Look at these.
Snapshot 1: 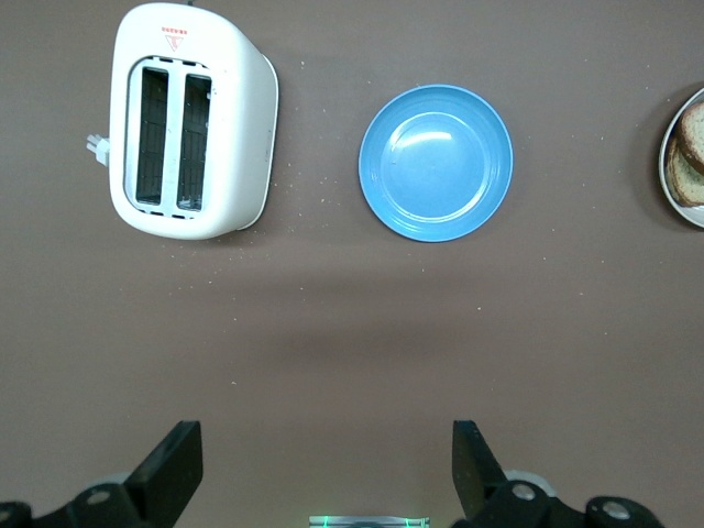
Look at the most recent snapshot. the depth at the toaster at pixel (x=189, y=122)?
42.7 cm.

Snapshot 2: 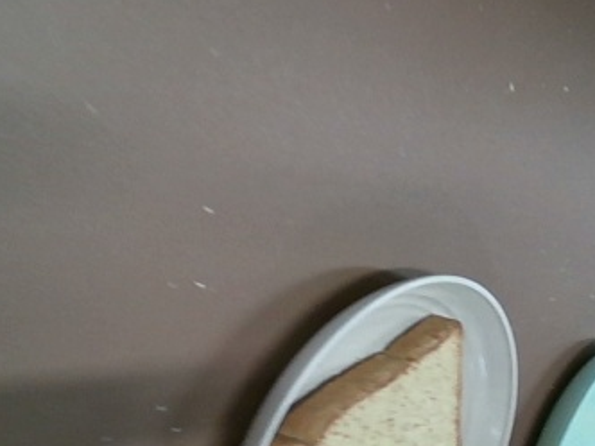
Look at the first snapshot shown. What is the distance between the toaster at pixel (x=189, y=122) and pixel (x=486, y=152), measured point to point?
36.3 cm.

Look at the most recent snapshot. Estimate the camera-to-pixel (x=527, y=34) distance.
36.3 cm.

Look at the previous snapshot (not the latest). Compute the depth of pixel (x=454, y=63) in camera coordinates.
54.6 cm.

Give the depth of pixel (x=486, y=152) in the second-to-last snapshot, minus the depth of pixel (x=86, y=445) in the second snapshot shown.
32.2 cm.

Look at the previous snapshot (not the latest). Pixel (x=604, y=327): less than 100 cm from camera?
Yes.

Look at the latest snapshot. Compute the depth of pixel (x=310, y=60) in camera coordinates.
26.8 cm.

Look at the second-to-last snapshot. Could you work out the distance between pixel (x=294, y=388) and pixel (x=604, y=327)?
46.6 cm.

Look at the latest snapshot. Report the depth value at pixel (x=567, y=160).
42.0 cm.

